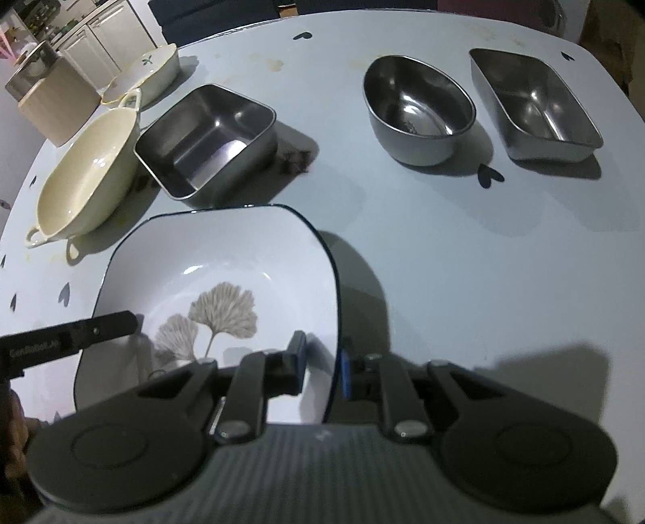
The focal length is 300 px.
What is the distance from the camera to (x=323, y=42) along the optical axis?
1.170 ft

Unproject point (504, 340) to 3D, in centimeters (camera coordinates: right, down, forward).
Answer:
(13.7, 4.9, 19.4)

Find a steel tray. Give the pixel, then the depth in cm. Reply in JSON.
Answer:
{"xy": [532, 105], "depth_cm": 25.2}

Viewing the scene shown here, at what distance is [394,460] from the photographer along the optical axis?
5.4cm

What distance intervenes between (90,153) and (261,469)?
0.477 metres

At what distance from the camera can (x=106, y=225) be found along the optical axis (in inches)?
12.21

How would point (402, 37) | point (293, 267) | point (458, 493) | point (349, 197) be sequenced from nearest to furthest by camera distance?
point (458, 493)
point (293, 267)
point (349, 197)
point (402, 37)

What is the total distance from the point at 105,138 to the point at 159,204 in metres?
0.176

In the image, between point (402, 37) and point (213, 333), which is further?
point (402, 37)

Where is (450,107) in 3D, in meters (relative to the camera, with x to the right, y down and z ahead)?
(0.122, -0.160, 0.236)

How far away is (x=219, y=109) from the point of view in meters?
0.290

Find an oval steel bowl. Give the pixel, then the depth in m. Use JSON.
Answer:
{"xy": [419, 108], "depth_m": 0.262}

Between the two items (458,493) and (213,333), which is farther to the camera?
(213,333)

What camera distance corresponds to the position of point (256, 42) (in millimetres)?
394

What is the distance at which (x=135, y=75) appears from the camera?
39.5 cm

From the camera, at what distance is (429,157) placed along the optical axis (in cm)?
22.8

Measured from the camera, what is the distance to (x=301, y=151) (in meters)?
0.283

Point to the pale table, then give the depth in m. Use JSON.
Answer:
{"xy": [443, 262], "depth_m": 0.223}

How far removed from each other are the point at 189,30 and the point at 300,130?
0.826 meters

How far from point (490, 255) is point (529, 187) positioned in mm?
92
